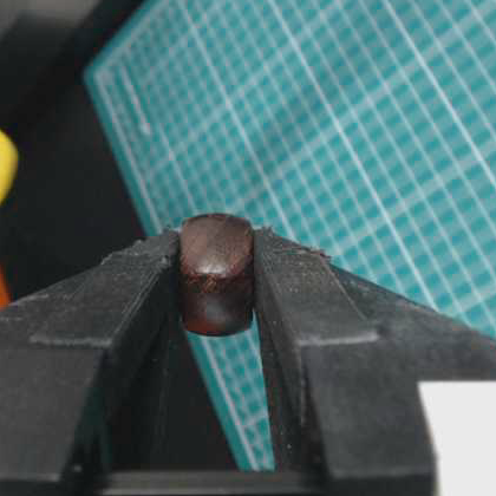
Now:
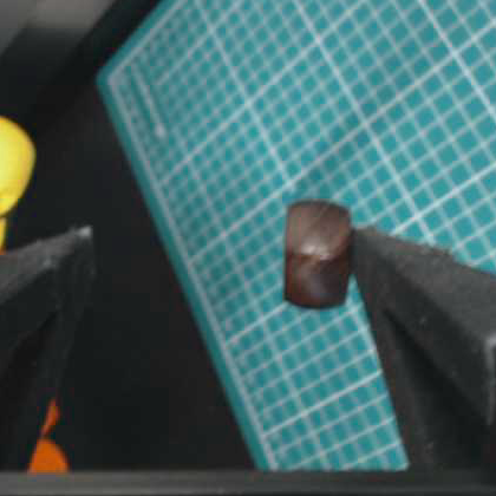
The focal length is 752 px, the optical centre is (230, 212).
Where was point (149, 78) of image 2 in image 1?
[134, 76]
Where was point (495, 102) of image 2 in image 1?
[457, 104]
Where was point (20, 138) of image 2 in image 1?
[1, 140]
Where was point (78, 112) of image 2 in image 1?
[66, 108]
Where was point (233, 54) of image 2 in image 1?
[213, 55]
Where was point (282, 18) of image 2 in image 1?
[260, 20]
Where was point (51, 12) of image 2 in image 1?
[40, 10]
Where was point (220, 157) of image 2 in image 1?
[201, 156]
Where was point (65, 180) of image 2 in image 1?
[54, 173]
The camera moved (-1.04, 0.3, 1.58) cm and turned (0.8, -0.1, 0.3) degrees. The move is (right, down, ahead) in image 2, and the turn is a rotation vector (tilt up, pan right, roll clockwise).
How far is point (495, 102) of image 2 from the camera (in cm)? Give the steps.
Same point in image 1: (457, 104)
Lens distortion: small
With the camera's turn undone = (457, 104) rotated by (-0.8, 0.1, -0.3) degrees = (457, 113)
Shift in x = 457 - 495 = -38 px
Pixels from centre = 457 - 230 = 227 px
Depth = (focal length · move right - pixels from centre · move ahead) / shift = (752 · (-1.04) - 227 · 1.58) / (-38) = (-782.08 - 358.66) / (-38) = -1140.74 / (-38) = 30.0 cm
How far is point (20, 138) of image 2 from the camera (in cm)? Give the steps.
Same point in image 1: (1, 140)
Lens distortion: small
With the camera's turn undone = (1, 140) rotated by (-0.8, 0.1, -0.3) degrees = (2, 152)
Shift in x = 2 - 20 = -18 px
Pixels from centre = 2 - 230 = -228 px
Depth = (focal length · move right - pixels from centre · move ahead) / shift = (752 · (-1.04) - (-228) · 1.58) / (-18) = (-782.08 - (-360.24)) / (-18) = -421.84 / (-18) = 23.4 cm
